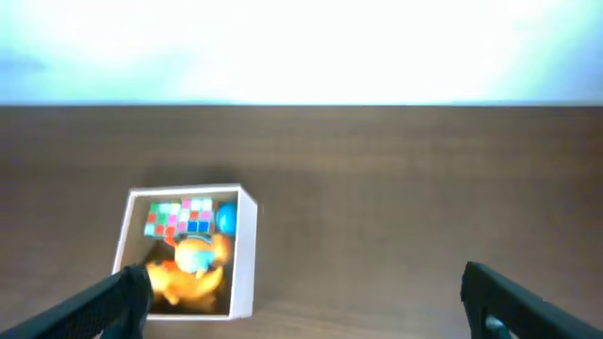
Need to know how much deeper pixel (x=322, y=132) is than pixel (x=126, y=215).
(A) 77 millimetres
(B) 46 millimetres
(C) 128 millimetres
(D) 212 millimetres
(C)
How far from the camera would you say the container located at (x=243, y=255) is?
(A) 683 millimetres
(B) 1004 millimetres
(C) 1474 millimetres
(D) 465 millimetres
(D)
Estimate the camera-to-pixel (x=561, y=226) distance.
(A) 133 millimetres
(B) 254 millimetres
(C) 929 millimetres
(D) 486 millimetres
(D)
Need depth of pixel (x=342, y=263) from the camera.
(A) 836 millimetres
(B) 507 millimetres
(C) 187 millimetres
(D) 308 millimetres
(B)
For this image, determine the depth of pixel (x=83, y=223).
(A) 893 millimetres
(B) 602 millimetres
(B)
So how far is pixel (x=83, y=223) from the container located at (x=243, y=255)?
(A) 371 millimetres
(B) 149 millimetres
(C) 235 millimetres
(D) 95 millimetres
(A)
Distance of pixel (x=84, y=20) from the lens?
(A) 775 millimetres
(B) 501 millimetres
(B)
